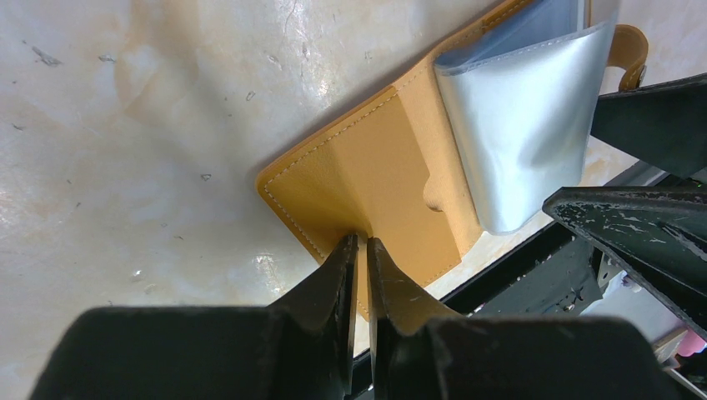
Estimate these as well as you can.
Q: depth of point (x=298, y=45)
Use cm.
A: 10.7 cm, roughly.
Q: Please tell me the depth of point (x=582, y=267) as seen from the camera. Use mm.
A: Estimated at 288 mm.
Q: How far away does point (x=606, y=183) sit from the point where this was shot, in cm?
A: Point (x=606, y=183) sits about 25.0 cm away.
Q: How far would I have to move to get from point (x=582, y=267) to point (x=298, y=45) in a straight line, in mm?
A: Close to 286 mm.
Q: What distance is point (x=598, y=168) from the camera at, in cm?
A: Looks like 23.3 cm.
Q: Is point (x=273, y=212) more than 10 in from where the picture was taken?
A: No.
